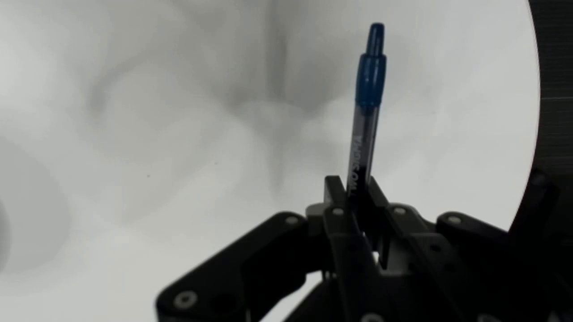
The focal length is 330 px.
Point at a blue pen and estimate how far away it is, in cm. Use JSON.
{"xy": [370, 77], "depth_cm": 13.4}
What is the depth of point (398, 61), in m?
0.230
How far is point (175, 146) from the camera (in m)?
0.248
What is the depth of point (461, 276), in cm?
8.5
